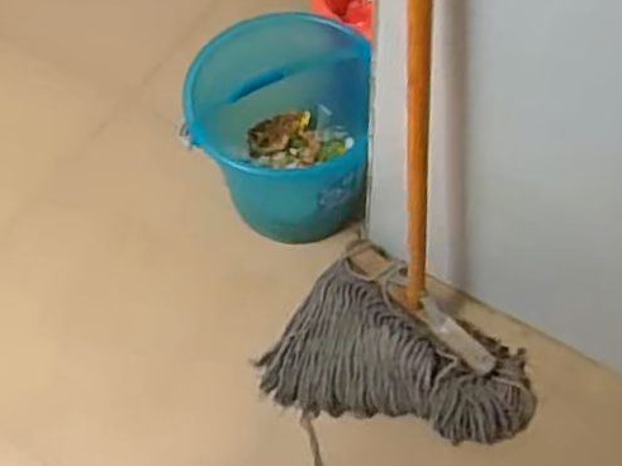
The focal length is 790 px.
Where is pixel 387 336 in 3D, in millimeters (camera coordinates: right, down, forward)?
(119, 158, 1290)

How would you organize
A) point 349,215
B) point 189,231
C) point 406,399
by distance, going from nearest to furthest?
point 406,399, point 349,215, point 189,231

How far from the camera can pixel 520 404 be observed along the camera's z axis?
123.6 centimetres

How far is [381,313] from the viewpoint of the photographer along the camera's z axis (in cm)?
131.3

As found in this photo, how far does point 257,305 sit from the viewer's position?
4.532 ft

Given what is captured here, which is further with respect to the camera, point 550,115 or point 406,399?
point 550,115

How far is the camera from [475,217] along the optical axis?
1.543 m

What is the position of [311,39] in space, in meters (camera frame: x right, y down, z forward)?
(0.000, -0.336, 1.344)

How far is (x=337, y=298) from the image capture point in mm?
1343

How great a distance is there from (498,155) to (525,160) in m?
0.049

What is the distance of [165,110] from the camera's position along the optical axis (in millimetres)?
1697

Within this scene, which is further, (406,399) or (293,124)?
(293,124)

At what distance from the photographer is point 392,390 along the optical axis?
1248 millimetres

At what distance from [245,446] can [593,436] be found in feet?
1.711

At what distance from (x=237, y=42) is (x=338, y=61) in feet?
0.608

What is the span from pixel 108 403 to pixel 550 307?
0.821 meters

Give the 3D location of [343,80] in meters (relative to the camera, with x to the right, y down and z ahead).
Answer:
(0.058, -0.270, 1.372)

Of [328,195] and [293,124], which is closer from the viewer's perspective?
[328,195]

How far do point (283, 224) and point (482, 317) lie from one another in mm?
365

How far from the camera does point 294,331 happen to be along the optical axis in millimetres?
1327

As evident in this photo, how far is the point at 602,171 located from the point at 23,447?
1100 millimetres

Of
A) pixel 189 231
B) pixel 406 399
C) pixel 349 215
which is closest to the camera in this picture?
pixel 406 399

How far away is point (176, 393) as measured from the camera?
4.412 ft
